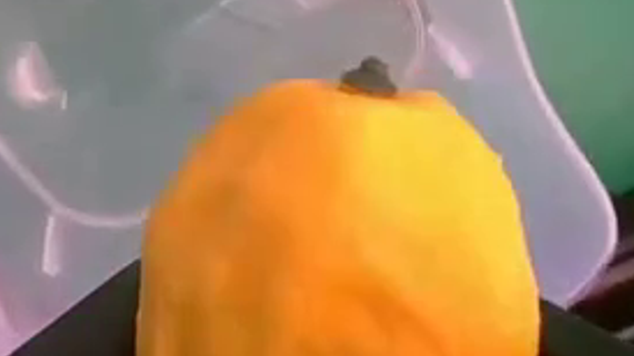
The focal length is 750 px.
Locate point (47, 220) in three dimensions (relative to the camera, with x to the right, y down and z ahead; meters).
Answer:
(-0.086, 0.014, 0.232)

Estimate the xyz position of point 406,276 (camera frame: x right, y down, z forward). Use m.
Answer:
(0.008, 0.009, 0.069)

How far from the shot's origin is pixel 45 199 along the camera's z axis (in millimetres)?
227

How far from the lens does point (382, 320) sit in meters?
0.07

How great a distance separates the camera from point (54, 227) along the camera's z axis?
0.23m

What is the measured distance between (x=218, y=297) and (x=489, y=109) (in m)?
0.13

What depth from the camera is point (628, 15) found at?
0.24m

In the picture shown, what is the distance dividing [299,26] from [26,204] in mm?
100

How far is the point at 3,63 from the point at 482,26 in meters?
0.14

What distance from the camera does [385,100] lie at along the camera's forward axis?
7.9 cm

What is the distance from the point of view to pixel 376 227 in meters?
0.07

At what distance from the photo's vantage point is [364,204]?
0.230 ft

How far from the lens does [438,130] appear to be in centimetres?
7.9

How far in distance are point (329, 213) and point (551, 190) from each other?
11.6 centimetres

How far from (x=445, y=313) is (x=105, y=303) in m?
0.04

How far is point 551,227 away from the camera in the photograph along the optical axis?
0.567ft

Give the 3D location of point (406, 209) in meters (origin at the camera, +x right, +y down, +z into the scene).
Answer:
(0.008, 0.003, 0.072)

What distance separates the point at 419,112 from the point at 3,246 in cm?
19.3
